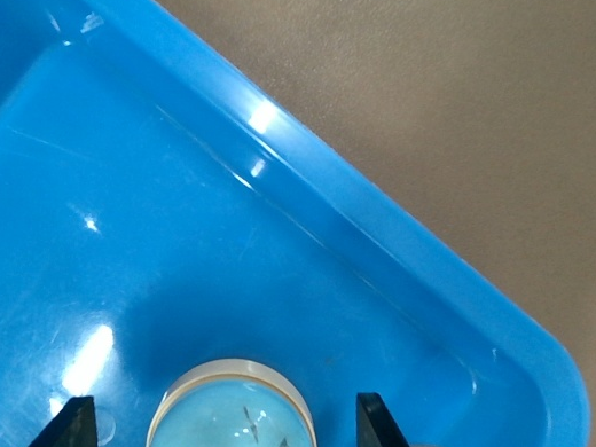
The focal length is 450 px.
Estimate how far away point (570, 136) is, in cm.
17.4
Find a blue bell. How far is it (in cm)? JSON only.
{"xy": [232, 437], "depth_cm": 14.6}
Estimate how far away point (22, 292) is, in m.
0.18
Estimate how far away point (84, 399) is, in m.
0.14
